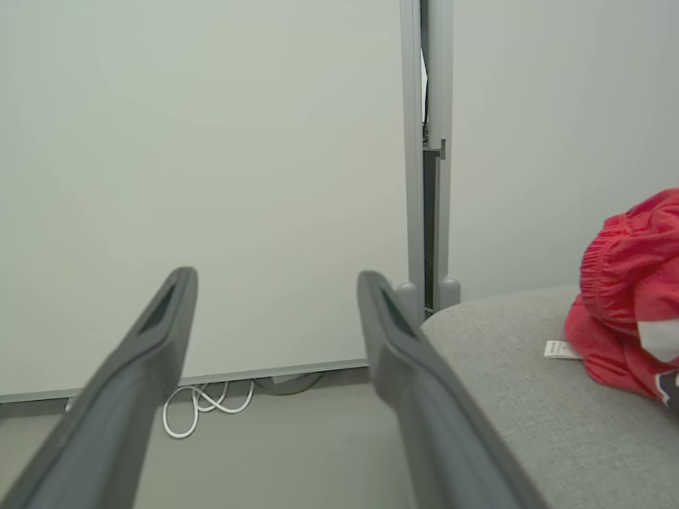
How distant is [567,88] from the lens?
70.3 cm

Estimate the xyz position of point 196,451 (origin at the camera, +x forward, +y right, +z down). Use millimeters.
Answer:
(745, -274, 380)

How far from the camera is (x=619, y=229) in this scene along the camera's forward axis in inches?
13.07

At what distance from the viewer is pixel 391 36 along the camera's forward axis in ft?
2.119

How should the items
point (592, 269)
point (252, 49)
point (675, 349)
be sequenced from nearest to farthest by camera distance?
point (675, 349), point (592, 269), point (252, 49)

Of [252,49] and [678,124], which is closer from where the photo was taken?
[252,49]

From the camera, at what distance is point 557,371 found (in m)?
0.367

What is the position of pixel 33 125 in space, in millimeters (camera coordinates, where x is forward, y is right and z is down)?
(620, -515, -221)

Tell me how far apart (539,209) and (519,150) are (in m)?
0.116

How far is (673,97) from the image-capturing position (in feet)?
2.379

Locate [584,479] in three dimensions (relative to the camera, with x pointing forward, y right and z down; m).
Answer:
(0.275, 0.155, 0.144)

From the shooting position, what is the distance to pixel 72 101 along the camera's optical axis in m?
0.616

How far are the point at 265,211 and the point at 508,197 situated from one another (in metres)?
0.429

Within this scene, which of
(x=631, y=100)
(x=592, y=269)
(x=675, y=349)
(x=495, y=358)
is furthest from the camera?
(x=631, y=100)

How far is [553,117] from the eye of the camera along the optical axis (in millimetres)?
717

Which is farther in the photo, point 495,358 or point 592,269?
point 495,358

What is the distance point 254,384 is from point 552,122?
775mm

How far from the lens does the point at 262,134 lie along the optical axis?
674 millimetres

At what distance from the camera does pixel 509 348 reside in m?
0.411

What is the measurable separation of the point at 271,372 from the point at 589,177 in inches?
27.23

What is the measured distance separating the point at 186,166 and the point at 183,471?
55.1 cm

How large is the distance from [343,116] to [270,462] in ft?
2.034

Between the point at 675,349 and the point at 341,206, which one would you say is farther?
the point at 341,206
